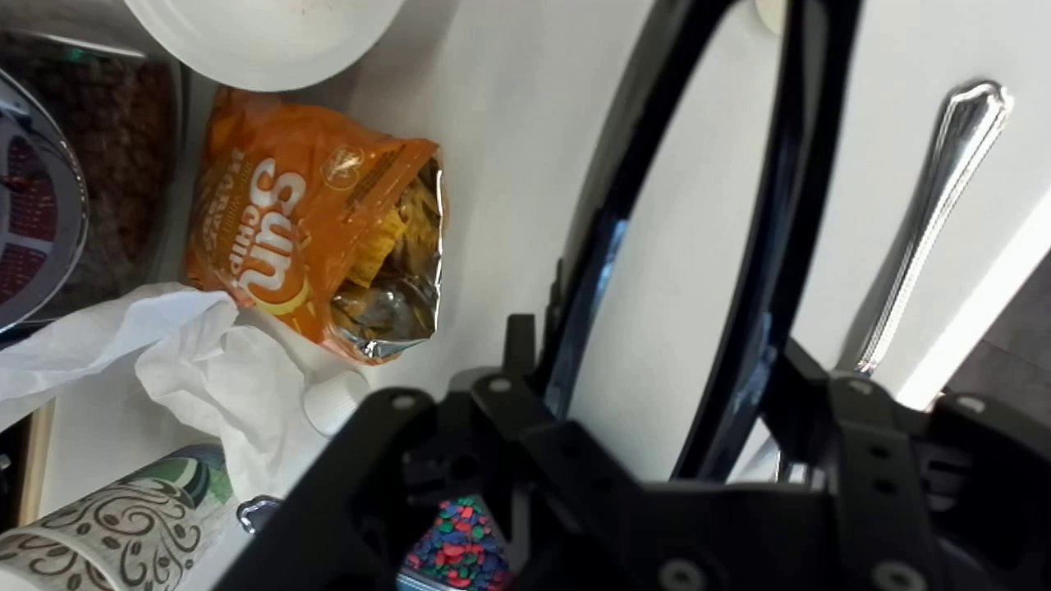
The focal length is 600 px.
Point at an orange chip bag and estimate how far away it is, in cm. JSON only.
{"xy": [312, 222], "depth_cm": 23.9}
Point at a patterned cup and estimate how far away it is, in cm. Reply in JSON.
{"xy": [114, 524], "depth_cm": 30.3}
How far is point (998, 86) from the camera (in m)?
0.248
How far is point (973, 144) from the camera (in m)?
0.255
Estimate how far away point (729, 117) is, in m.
0.275
